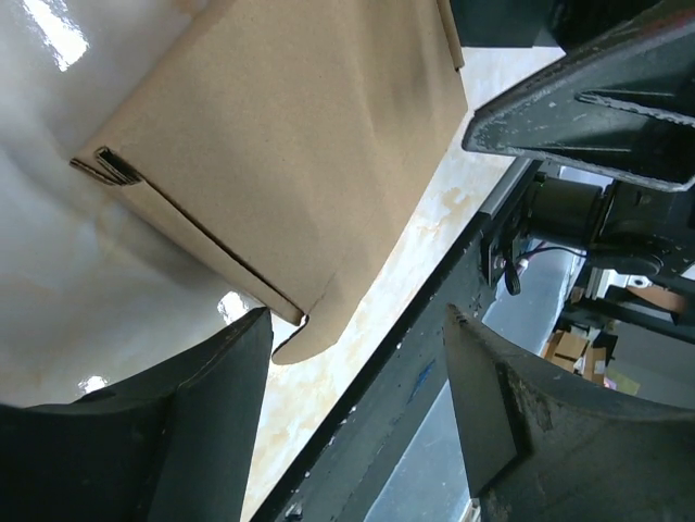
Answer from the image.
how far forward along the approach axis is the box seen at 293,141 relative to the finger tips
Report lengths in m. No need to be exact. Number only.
0.03
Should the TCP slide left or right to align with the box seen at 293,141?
left
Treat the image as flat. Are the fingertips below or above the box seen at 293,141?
below
